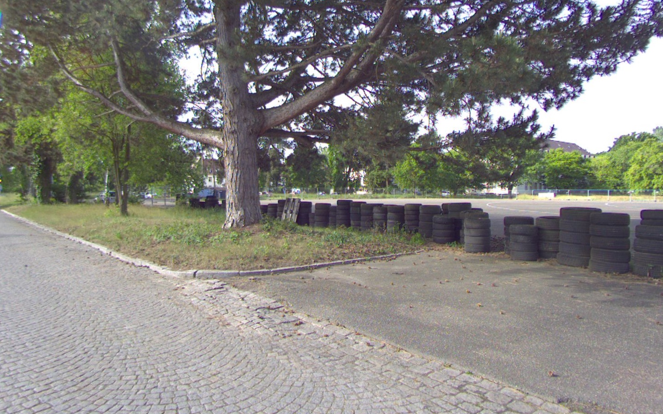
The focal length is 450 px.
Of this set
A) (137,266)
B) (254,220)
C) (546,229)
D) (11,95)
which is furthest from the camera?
(11,95)

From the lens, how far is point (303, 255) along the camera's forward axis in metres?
9.30

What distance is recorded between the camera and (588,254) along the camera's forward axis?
30.4 ft

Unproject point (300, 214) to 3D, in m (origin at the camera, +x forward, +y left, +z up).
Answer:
(19.31, 1.34, -0.29)

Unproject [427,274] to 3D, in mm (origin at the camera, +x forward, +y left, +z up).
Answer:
(8107, -1666, -1138)

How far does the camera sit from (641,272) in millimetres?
8518

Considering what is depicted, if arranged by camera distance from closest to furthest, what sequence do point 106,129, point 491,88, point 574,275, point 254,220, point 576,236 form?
point 491,88, point 574,275, point 576,236, point 254,220, point 106,129

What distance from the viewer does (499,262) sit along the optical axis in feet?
31.2

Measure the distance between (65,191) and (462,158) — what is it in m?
33.3

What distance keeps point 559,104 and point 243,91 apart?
327 inches

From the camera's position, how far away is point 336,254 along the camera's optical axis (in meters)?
9.75

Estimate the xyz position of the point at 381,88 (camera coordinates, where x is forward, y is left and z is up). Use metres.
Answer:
(9.04, -0.98, 2.28)

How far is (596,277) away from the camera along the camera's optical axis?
8.21 meters

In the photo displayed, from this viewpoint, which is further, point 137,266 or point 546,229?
point 546,229

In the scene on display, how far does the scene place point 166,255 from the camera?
8813mm

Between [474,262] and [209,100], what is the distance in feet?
41.0

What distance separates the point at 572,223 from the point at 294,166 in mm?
12067

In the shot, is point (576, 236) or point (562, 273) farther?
point (576, 236)

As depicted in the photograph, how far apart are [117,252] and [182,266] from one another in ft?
11.1

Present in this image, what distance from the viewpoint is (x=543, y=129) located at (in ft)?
42.4

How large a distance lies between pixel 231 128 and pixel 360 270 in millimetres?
5664

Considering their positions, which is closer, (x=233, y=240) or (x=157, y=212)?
(x=233, y=240)

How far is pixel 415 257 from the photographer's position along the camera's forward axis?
1003cm
